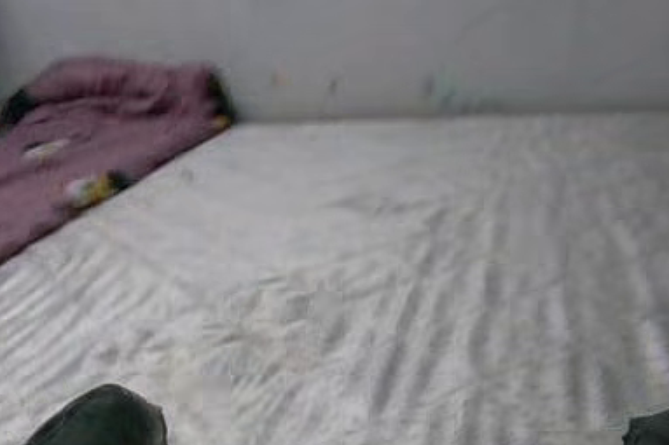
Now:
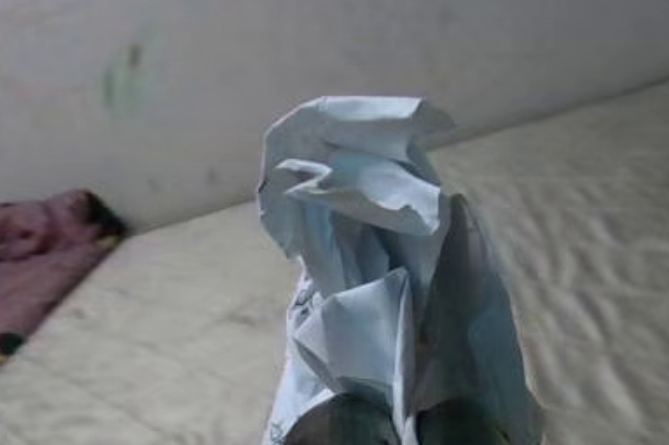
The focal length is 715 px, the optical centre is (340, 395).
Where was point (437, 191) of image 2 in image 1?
moved
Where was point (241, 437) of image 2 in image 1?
[361, 288]
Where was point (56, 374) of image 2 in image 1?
[167, 214]
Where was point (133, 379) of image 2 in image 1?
[247, 231]
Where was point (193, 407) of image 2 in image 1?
[310, 260]
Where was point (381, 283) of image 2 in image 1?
moved
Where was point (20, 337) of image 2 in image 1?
[130, 179]
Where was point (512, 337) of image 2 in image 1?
moved
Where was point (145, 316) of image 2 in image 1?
[258, 187]
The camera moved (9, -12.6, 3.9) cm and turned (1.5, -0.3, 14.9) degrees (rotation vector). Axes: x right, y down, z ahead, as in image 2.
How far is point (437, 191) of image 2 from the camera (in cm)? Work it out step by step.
Match in image 1: it moved, so can't triangulate
Estimated depth ≈ 9.3 cm
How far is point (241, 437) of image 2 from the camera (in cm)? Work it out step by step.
Match in image 1: (361, 288)
Lens distortion: small
Without the rotation = (361, 288) rotated by (-1.5, 0.3, -14.9) degrees = (339, 305)
Disparity in y = 305 - 437 = -132 px
Pixels from centre = 305 - 395 = -90 px
Depth = (focal length × move down - pixels from centre × move ahead) / disparity = (715 × (-12.6) - (-90) × 3.9) / (-132) = (-9009 - (-351)) / (-132) = -8658 / (-132) = 65.6 cm
